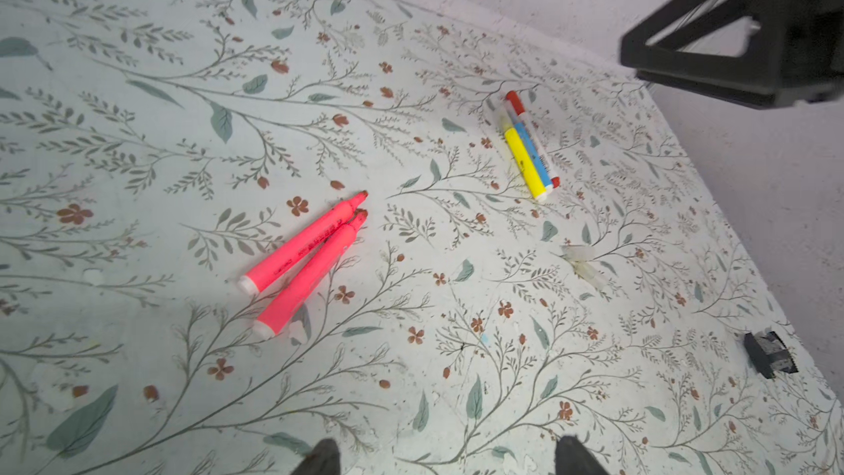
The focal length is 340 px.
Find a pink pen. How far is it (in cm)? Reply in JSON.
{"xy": [274, 265], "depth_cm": 23.4}
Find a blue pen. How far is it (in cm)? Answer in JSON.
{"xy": [518, 123], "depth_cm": 43.4}
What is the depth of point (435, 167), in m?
0.356
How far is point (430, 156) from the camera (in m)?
0.359
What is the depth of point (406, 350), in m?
0.259
